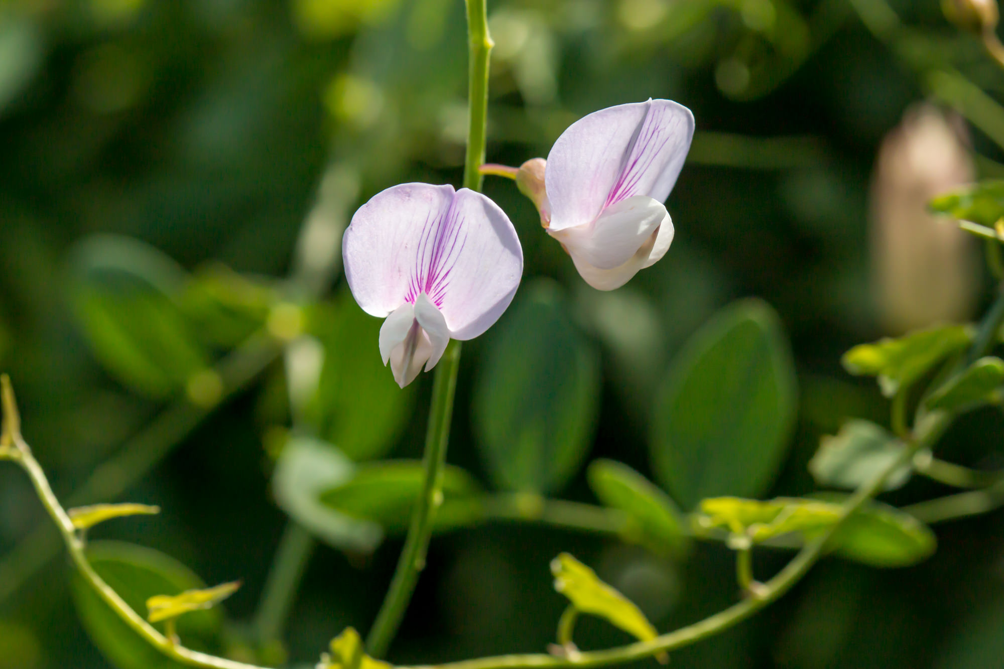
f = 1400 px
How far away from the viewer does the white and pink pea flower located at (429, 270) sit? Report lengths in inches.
Approx. 5.1 in
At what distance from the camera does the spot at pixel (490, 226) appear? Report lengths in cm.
Approx. 12.2 cm
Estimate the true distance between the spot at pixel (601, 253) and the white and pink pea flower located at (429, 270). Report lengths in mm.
Approx. 16 mm
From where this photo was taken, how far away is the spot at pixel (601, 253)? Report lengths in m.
Approx. 0.132 m
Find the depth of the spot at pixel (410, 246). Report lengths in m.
Approx. 0.127 m
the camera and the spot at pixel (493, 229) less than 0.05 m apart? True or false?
False
